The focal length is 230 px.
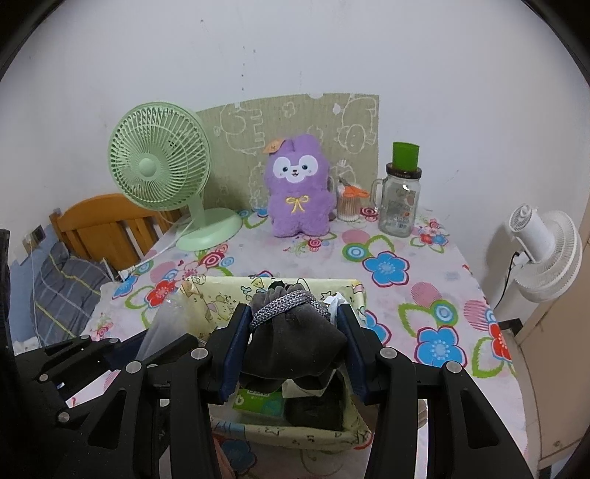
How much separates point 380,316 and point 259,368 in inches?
9.47

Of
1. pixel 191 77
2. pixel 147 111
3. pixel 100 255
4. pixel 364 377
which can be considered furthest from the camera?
pixel 100 255

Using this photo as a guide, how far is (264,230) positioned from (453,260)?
0.40m

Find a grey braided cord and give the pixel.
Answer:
(284, 304)

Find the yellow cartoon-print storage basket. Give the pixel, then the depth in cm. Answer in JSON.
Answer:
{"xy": [354, 291], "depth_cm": 21.0}

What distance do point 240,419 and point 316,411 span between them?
0.07 meters

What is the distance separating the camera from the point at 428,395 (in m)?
0.06

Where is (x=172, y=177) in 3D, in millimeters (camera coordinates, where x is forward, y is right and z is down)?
(329, -204, -127)

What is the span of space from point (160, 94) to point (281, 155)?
38.2 cm

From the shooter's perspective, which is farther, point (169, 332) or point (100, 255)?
point (100, 255)

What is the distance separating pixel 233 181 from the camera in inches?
21.81

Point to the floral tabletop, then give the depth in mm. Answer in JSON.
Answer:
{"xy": [424, 265], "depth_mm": 355}

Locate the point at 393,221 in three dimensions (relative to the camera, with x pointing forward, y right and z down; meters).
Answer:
(0.412, 0.195, -0.060)

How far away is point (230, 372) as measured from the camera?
0.07 meters

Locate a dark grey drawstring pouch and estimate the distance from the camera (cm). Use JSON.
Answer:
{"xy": [295, 343], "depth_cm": 9.3}

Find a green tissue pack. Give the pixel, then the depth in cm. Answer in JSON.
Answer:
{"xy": [258, 404], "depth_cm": 18.2}

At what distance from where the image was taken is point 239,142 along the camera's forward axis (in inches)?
19.26

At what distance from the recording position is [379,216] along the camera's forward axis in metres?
0.44

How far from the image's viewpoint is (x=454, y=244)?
0.39 m

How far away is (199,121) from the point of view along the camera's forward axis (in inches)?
11.79

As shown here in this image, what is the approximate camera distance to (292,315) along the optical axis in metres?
0.10
